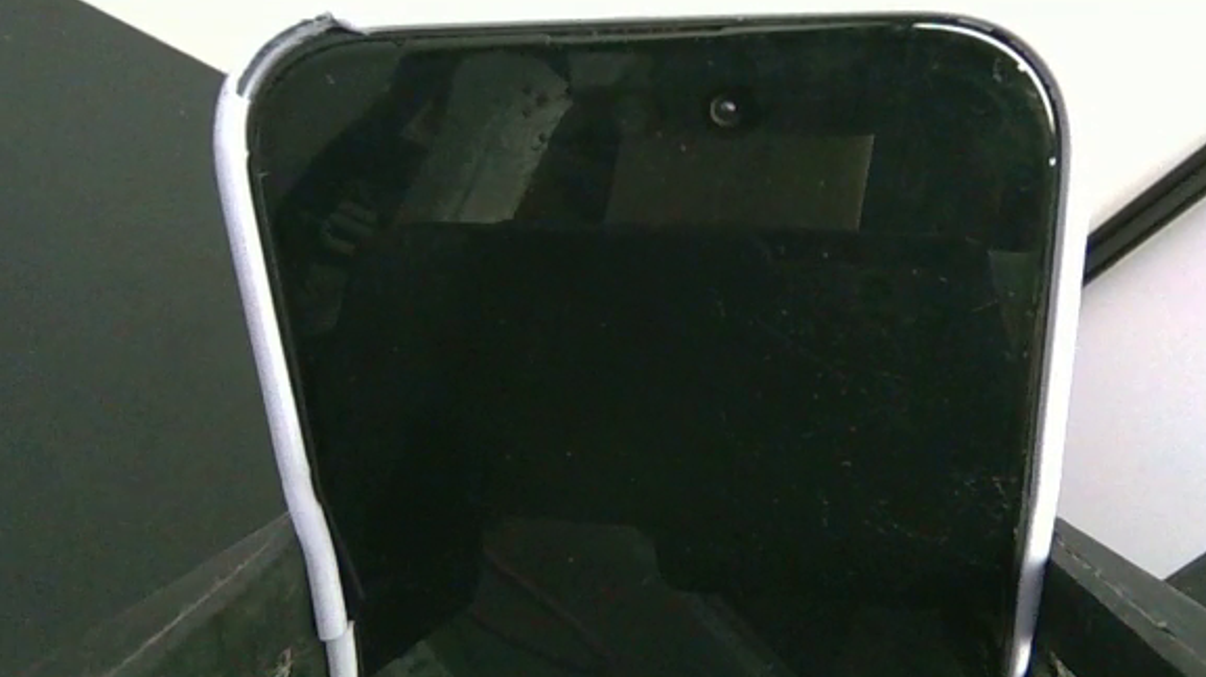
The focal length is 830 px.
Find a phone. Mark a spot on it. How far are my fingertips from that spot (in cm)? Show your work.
Where the fingertips would meet: pixel (671, 559), depth ≈ 9.6 cm
Phone: pixel (661, 331), depth ≈ 8.0 cm
Ahead = object depth - fingertip depth = 8.0 - 9.6 = -1.6 cm
Right of the fingertips ≈ -0.1 cm
Down from the fingertips ≈ -2.8 cm
Distance = √(ahead² + right² + down²) = √((-1.6)² + (-0.1)² + (-2.8)²) = 3.2 cm
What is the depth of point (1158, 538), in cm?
70.2
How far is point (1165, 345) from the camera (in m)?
0.763
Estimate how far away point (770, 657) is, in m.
0.087
